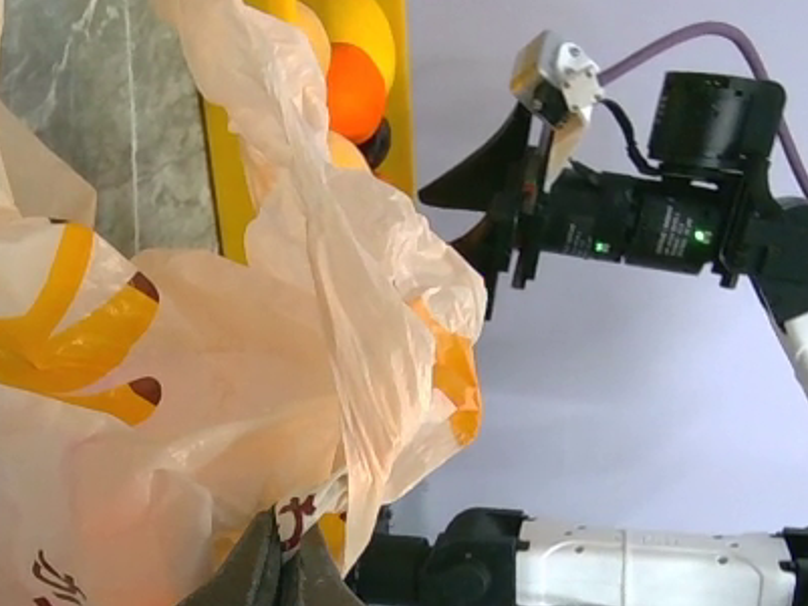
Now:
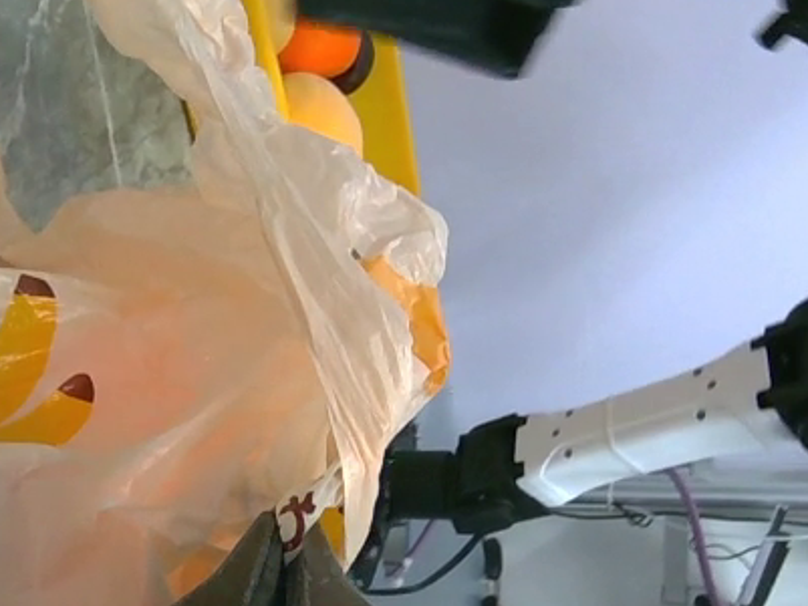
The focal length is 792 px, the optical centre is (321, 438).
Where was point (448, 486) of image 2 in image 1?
[420, 567]
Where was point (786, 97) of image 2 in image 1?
hidden
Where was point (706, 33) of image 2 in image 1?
hidden
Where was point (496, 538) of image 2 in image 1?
out of view
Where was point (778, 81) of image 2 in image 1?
hidden
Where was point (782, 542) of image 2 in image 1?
out of view
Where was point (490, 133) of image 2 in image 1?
hidden
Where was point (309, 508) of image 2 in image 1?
moved
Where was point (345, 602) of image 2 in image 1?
on the gripper
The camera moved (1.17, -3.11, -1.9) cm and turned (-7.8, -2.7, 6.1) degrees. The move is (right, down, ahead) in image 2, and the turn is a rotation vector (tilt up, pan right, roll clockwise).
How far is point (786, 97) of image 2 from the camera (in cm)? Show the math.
Match in image 1: hidden, so can't triangulate
Depth ≈ 68.9 cm
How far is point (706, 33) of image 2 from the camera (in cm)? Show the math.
Match in image 1: hidden, so can't triangulate
Depth ≈ 67.6 cm
